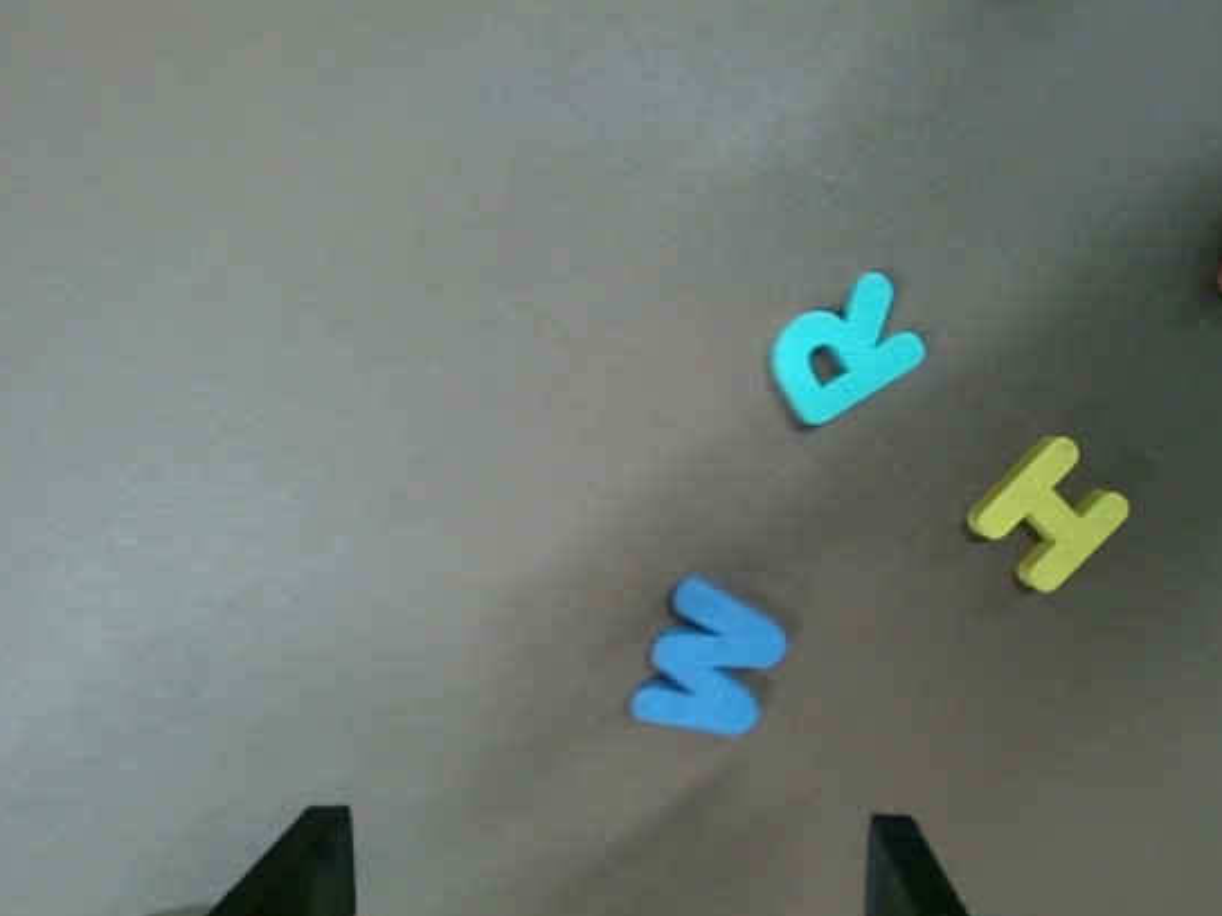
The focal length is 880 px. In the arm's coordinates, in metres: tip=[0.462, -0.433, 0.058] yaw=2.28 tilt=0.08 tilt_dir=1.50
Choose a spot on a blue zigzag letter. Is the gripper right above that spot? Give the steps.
Blue zigzag letter: pixel (696, 696)
Spot straight below the gripper: (612, 728)
Offset right in the image ≈ 0.021 m
Offset up in the image ≈ 0.011 m
Image right, in the arm's axes = (cos(yaw), sin(yaw)) = (cos(2.28), sin(2.28)) = (-0.651, 0.759)
Image up, in the arm's axes = (-sin(yaw), cos(yaw)) = (-0.759, -0.651)
Move = offset right × image right + offset up × image up = 0.021 × (-0.651, 0.759) + 0.011 × (-0.759, -0.651) = (-0.022, 0.009) m
Target = tip + move = (0.462, -0.433) + (-0.022, 0.009) = (0.440, -0.424) m
Distance to move = √((-0.022)² + 0.009²) = 0.024 m
Lined up (within 0.02 m)? 0.024 ≥ 0.02, so no
